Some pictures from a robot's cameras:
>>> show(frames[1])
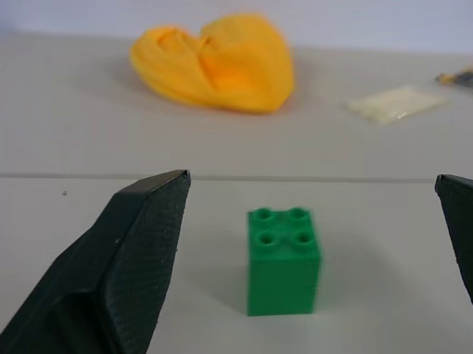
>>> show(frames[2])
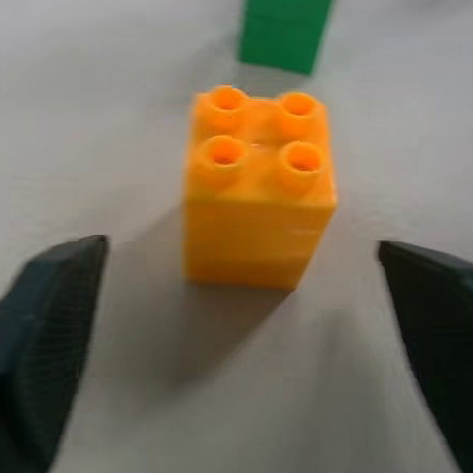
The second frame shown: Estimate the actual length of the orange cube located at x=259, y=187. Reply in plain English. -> 47 mm or so.
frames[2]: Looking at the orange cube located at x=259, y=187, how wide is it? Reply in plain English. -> Roughly 31 mm.
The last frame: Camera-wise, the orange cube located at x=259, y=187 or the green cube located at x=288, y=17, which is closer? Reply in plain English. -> The orange cube is closer to the camera.
